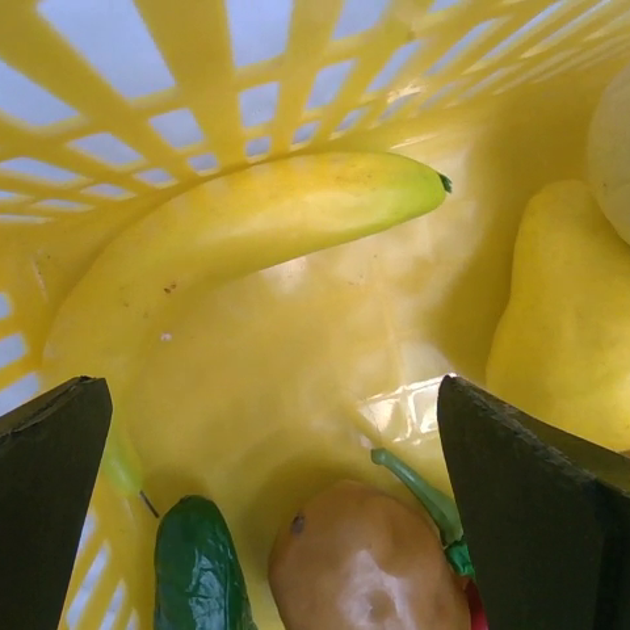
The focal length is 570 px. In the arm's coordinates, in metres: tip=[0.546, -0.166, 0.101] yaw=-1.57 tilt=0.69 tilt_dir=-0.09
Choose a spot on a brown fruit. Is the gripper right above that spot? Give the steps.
Brown fruit: at (360, 570)
Spot straight below the gripper: (254, 334)
Gap right in the image ~ 0.035 m
Gap up in the image ~ -0.076 m
Image right, in the arm's axes = (cos(yaw), sin(yaw)) = (cos(-1.57), sin(-1.57)) = (0.001, -1.000)
Image up, in the arm's axes = (-sin(yaw), cos(yaw)) = (1.000, 0.001)
Move = gap right * image right + gap up * image up = 0.035 * (0.001, -1.000) + (-0.076) * (1.000, 0.001) = (-0.076, -0.035) m
Target = tip + move = (0.546, -0.166) + (-0.076, -0.035) = (0.470, -0.201) m
Length of the move = sqrt((-0.076)**2 + (-0.035)**2) = 0.084 m
Lined up (within 0.02 m)? 0.084 >= 0.02, so no
